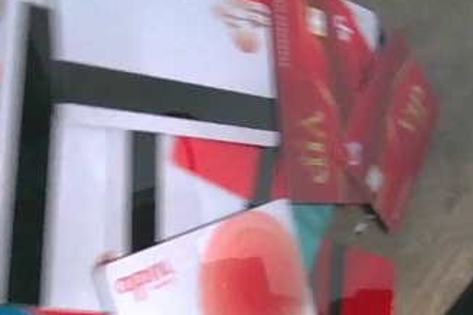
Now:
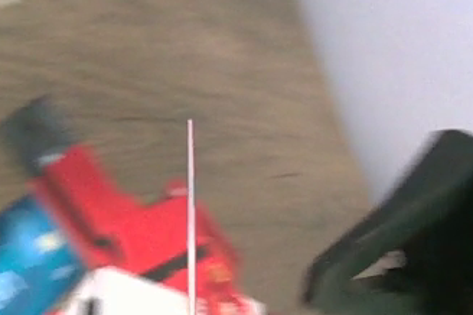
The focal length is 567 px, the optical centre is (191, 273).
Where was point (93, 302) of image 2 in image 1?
[40, 14]
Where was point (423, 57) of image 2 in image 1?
out of view
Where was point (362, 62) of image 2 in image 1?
out of view
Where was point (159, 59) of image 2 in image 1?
out of view
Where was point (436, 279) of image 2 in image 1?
out of view
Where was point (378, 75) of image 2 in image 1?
out of view
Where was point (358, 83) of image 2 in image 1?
out of view
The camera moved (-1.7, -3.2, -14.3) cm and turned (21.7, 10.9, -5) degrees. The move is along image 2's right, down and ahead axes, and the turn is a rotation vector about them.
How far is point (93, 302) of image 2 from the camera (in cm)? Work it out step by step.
Match in image 1: (40, 14)
Lens distortion: small
Corrected for the turn = (40, 14) rotated by (-21.7, -10.9, 5) degrees = (-49, 221)
Shift in x = -49 − 93 = -142 px
Pixels from centre = -49 − 191 = -240 px
Depth = (focal length × move right − pixels from centre × move ahead) ÷ shift = (567 × (-1.7) − (-240) × (-14.3)) ÷ (-142) = (-963.9 − 3432) ÷ (-142) = -4395.9 ÷ (-142) = 31.0 cm
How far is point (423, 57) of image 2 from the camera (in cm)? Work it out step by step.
Match in image 1: out of view, so can't triangulate
Estimated depth ≈ 69.4 cm
